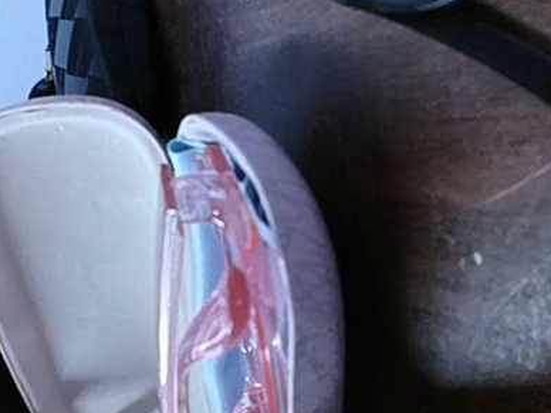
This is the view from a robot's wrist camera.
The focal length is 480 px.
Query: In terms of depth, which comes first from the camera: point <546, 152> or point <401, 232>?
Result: Of point <546, 152> and point <401, 232>, the one in front from the camera's view is point <546, 152>.
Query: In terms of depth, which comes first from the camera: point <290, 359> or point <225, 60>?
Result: Of point <290, 359> and point <225, 60>, the one in front from the camera's view is point <290, 359>.
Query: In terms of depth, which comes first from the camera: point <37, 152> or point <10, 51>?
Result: Of point <37, 152> and point <10, 51>, the one in front from the camera's view is point <37, 152>.
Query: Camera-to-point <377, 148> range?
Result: The z-distance from the camera to point <377, 148> is 3.0 in.
